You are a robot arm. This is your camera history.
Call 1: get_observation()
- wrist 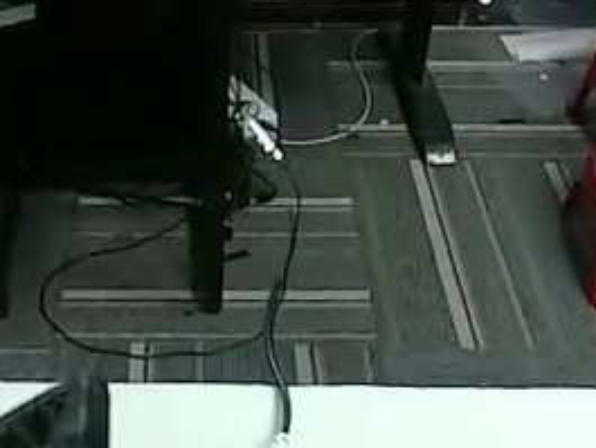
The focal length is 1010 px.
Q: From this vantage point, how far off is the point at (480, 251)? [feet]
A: 5.2 ft.
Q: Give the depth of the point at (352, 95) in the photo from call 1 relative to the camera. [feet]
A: 6.3 ft.
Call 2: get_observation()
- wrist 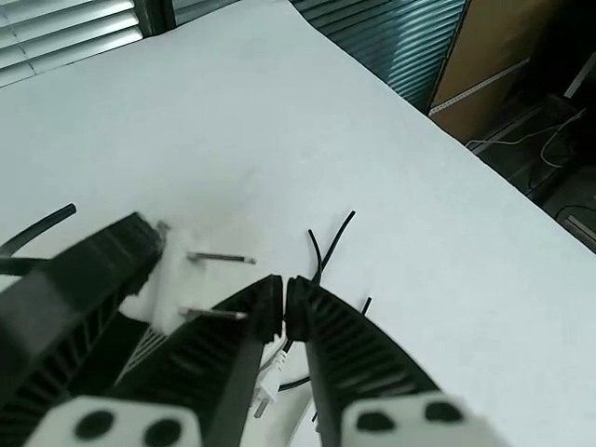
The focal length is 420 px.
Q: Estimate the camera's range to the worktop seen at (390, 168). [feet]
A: 1.5 ft.
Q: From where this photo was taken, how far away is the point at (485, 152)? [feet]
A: 4.8 ft.
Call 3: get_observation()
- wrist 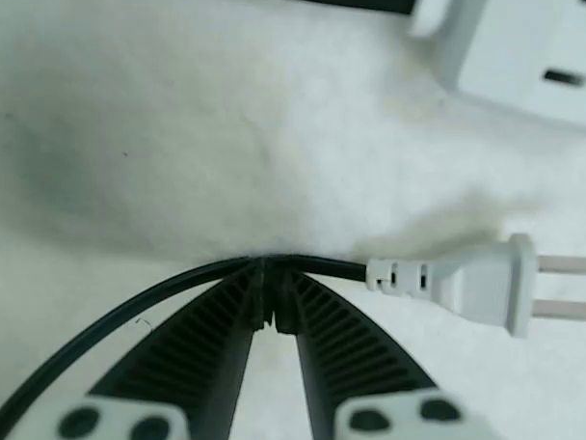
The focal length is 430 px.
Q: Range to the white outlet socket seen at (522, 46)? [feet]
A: 0.3 ft.
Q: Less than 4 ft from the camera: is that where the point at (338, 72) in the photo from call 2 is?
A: Yes.
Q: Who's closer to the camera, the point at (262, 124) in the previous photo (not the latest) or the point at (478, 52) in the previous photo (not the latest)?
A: The point at (262, 124) in the previous photo (not the latest).
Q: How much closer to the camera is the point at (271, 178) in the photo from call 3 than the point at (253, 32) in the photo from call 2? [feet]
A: 1.5 ft.
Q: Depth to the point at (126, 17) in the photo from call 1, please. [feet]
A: 5.2 ft.
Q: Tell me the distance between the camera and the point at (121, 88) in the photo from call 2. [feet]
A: 1.7 ft.
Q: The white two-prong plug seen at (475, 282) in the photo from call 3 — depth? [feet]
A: 0.4 ft.
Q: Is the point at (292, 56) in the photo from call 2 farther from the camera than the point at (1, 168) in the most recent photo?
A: Yes.
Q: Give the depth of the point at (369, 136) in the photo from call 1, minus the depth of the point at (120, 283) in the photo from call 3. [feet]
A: 5.5 ft.
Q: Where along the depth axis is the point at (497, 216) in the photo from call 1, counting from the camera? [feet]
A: 5.4 ft.
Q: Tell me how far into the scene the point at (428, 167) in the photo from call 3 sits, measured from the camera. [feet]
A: 0.4 ft.
